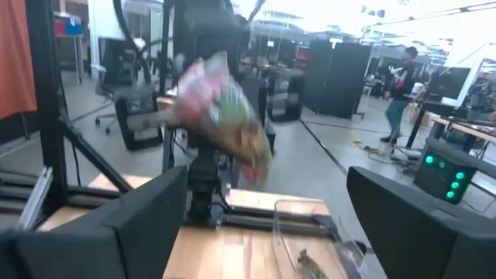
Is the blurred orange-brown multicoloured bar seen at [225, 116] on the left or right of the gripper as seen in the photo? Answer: Left.
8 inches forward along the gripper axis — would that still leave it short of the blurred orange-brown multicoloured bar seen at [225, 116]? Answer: No.
